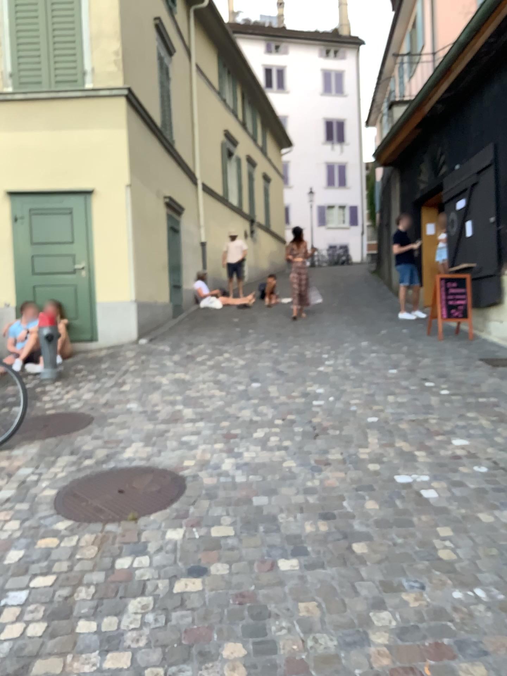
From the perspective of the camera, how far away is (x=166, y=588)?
2.33 m

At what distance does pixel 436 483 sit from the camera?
3.26m

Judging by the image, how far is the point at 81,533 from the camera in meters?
2.80

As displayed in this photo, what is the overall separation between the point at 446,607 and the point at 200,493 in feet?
4.75

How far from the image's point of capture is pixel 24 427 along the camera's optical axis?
4.38 m

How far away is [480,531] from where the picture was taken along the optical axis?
2.73 meters

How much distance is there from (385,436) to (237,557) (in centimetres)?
183

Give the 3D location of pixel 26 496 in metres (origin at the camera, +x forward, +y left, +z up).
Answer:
(3.23, 1.28, -0.94)

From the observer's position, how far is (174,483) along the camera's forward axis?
132 inches

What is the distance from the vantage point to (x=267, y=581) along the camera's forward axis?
7.76ft

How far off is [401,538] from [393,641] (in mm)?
735

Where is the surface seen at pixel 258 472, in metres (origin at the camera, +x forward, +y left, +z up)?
(3.46, -0.04, -0.86)

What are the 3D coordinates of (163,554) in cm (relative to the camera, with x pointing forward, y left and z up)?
(258, 40, -101)

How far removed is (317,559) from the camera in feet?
8.25

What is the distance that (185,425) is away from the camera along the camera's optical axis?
174 inches

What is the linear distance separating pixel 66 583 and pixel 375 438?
2.31 metres

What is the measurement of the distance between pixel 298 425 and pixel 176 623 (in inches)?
92.0
